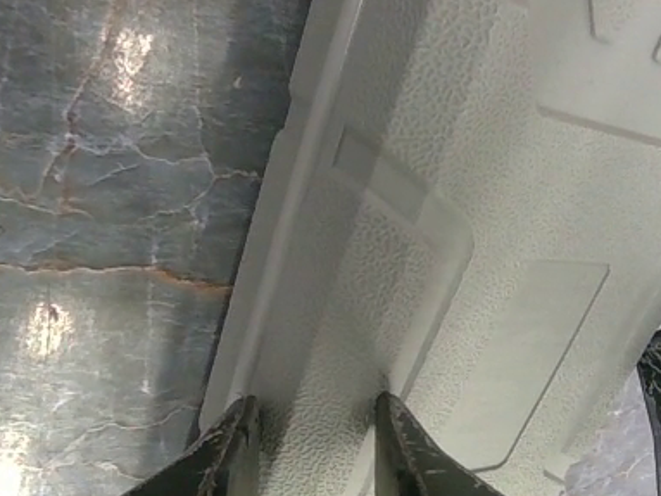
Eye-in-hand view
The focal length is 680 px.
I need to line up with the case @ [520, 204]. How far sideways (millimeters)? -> right by 40
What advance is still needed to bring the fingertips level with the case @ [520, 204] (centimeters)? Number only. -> 2.0
